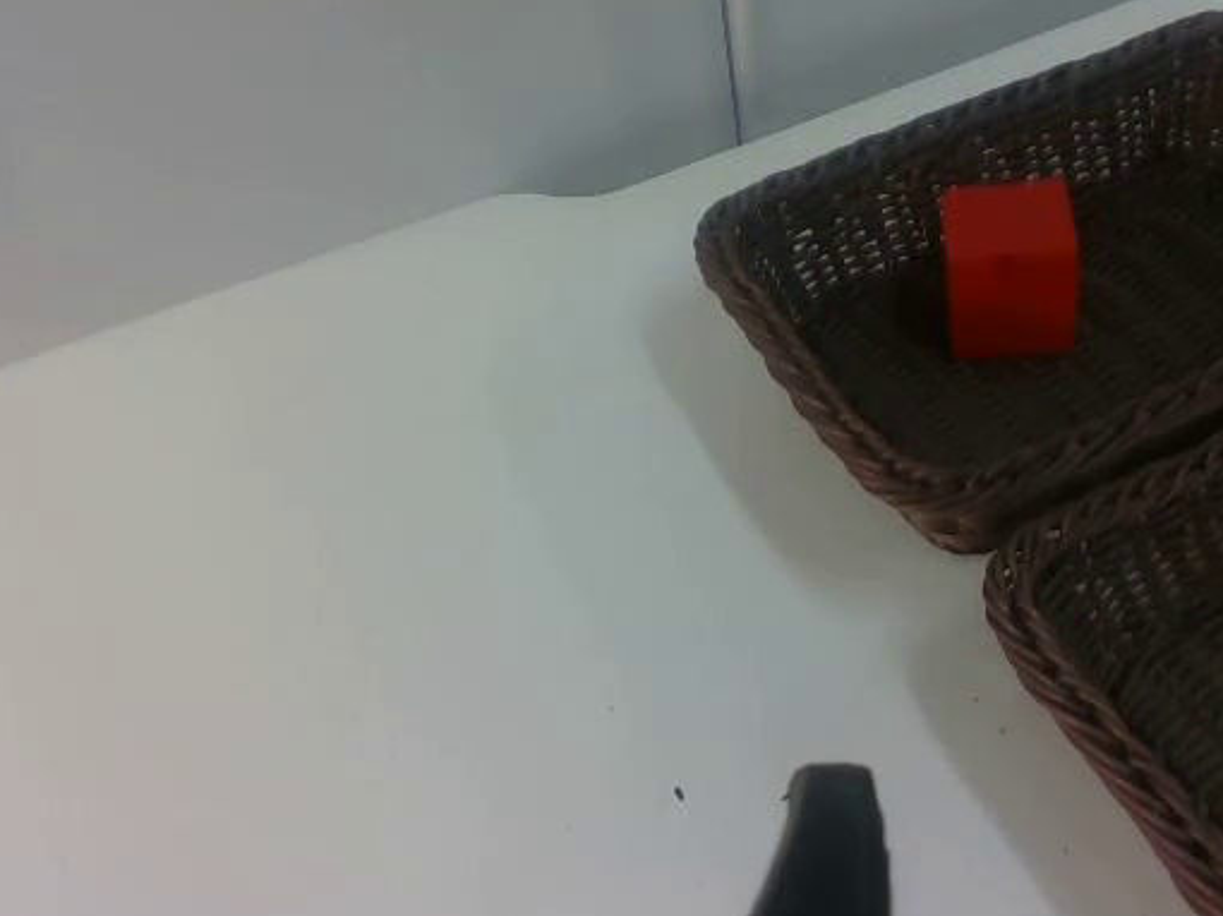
**Question:** Check whether the red cube at x=1008, y=236 measures more than 0.9 inches from side to side.
Options: No | Yes
**Answer:** Yes

